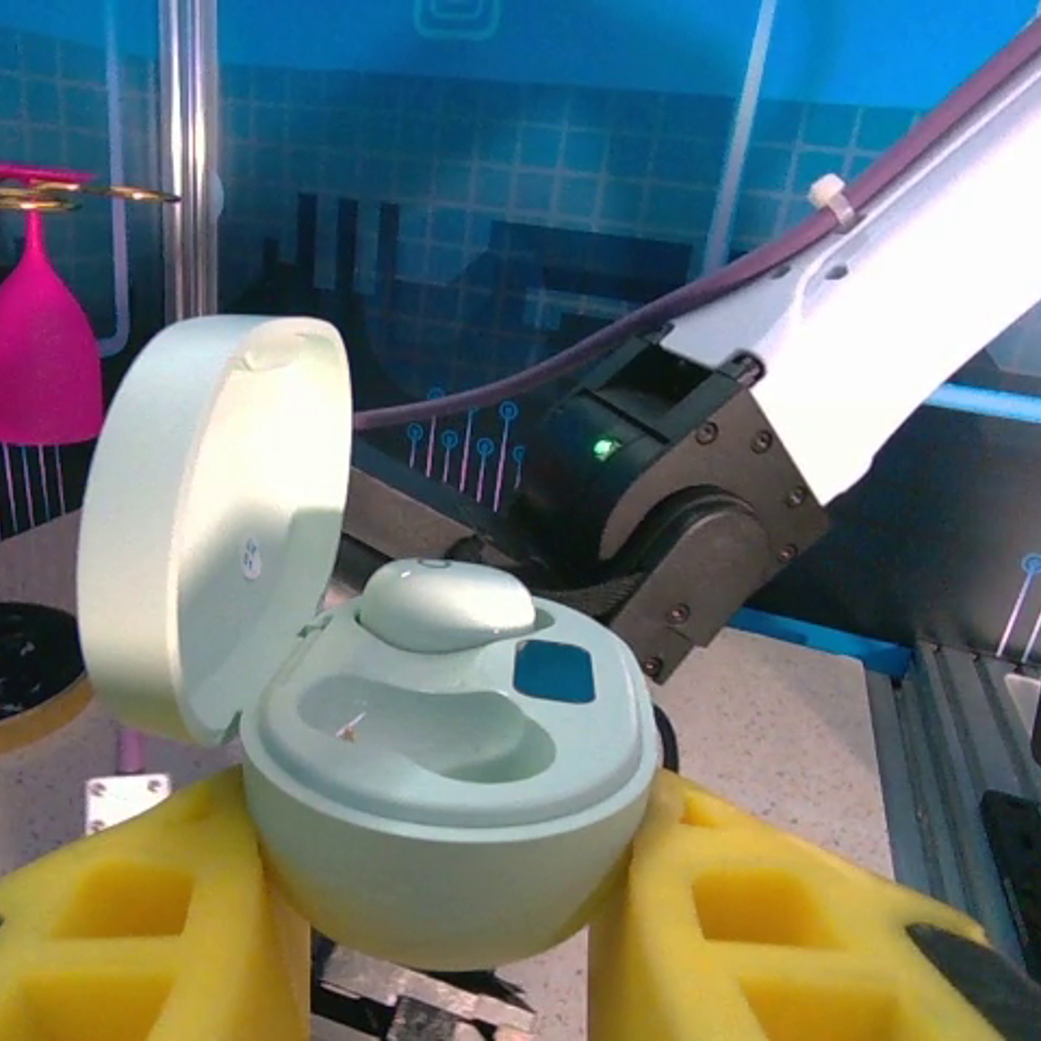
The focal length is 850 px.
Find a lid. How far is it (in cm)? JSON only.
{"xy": [215, 489], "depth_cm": 9.0}
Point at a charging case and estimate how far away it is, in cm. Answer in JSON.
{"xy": [447, 801], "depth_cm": 6.4}
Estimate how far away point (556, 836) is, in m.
0.064
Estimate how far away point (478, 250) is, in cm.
75.0
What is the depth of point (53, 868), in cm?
6.8
